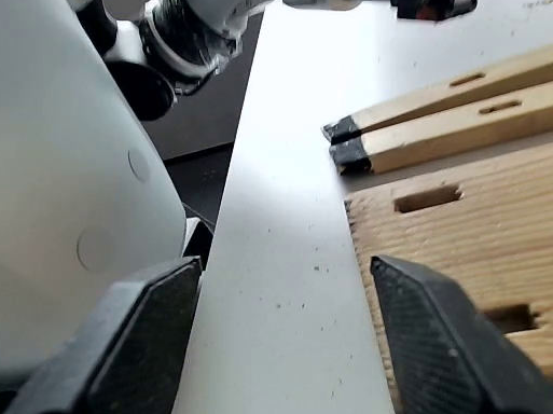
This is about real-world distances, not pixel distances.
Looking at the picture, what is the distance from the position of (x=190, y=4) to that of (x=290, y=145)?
13.9 centimetres

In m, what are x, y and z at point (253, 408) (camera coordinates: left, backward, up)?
(0.012, -0.166, -0.108)

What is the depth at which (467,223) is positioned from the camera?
17.3 cm

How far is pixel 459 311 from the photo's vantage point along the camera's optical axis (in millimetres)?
60

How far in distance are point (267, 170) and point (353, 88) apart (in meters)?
0.15

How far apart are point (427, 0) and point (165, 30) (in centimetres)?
21.1

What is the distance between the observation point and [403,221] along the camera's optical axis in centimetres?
19.5

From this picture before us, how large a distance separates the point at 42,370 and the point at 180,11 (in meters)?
0.29

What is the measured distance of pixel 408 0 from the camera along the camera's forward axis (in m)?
0.17

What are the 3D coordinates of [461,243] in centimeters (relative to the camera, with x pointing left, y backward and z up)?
(-9.8, -16.6, -1.9)

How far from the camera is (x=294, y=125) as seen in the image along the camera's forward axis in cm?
36.8

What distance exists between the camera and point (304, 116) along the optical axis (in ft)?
1.23

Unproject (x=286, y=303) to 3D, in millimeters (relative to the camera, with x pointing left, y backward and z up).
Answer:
(-6, -207, -63)

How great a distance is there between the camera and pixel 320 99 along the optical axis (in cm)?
39.1

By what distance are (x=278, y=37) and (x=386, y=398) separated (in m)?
0.59

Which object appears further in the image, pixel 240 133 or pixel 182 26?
pixel 240 133

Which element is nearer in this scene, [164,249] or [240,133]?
[164,249]

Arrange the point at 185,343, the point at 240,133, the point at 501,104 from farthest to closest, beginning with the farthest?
the point at 240,133 → the point at 501,104 → the point at 185,343

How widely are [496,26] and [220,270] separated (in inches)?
15.38

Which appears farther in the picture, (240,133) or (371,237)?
(240,133)

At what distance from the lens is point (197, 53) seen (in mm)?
297

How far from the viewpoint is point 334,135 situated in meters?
0.30

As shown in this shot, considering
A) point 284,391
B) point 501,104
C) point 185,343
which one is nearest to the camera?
point 185,343
